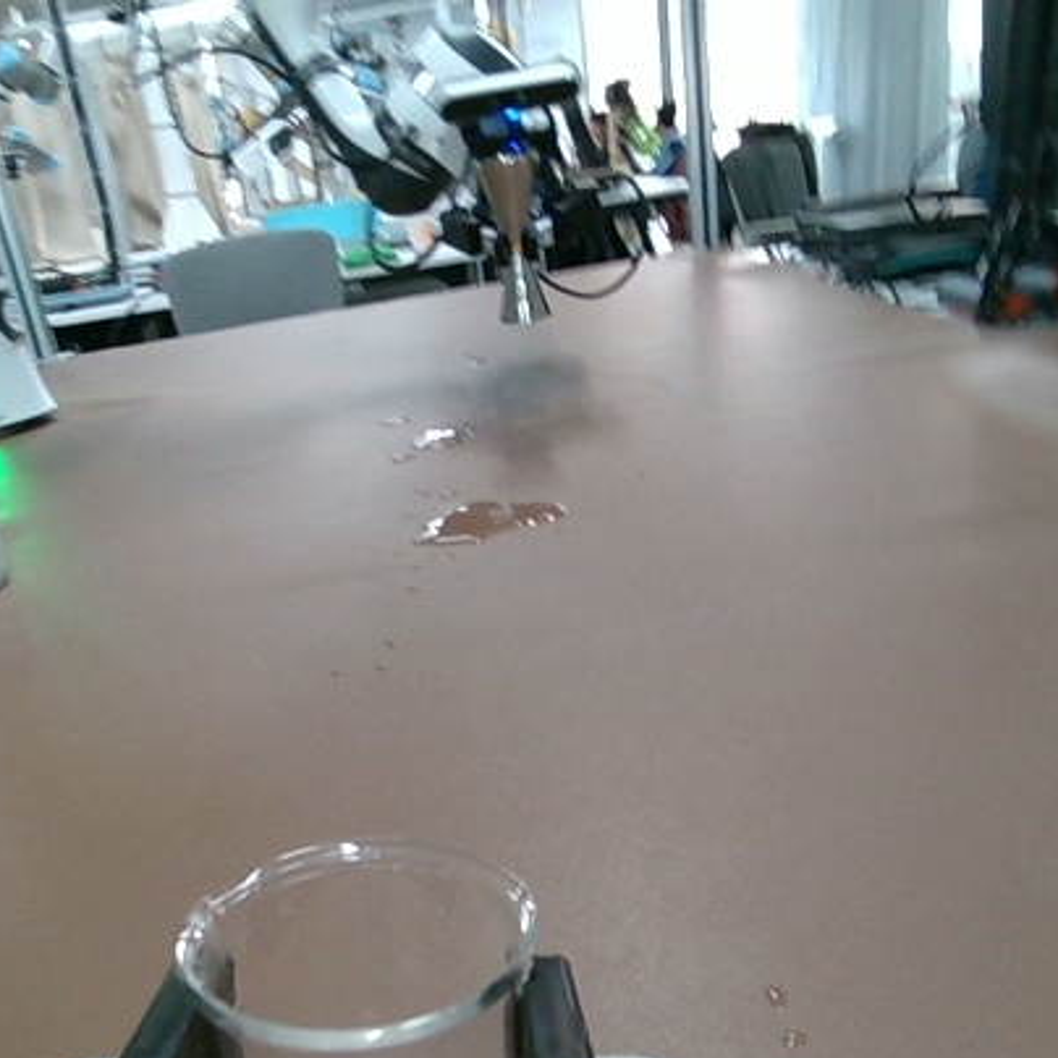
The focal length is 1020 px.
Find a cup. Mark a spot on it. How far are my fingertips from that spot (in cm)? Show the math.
Where the fingertips would meet: pixel (374, 1002), depth ≈ 16.4 cm
Cup: pixel (357, 970), depth ≈ 16.3 cm
Forward = object depth - fingertip depth = 16.3 - 16.4 = -0.1 cm
Right of the fingertips ≈ -0.3 cm
Down from the fingertips ≈ -0.5 cm
Straight-line distance = √(forward² + right² + down²) = √((-0.1)² + (-0.3)² + (-0.5)²) = 0.6 cm
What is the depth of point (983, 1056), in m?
0.23
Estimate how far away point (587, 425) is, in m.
0.79
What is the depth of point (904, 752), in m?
0.34
